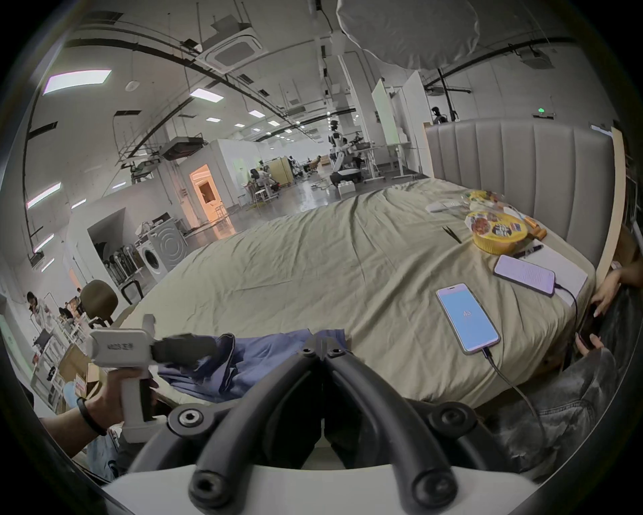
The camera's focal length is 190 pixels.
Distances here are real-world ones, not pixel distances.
How far is point [156, 277] to point [261, 209]?
My estimate is 3.52 m.
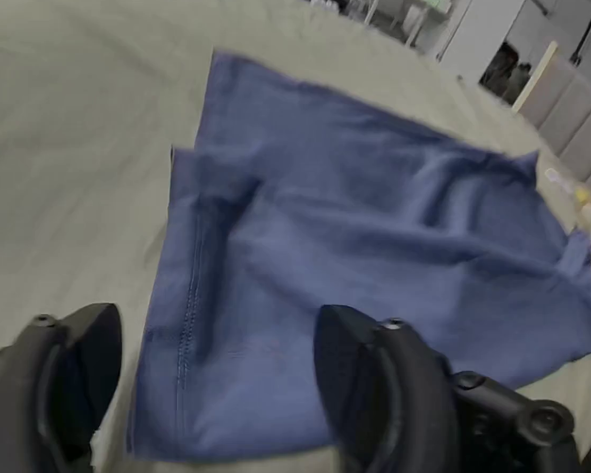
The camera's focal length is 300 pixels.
How far is point [482, 245] to point [93, 100]?
My estimate is 0.34 m.
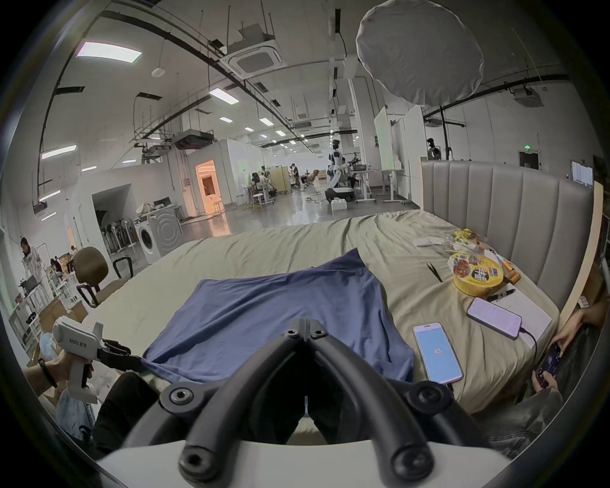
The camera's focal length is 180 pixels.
How far is point [308, 226] to point [449, 242]?
My estimate is 0.82 m.
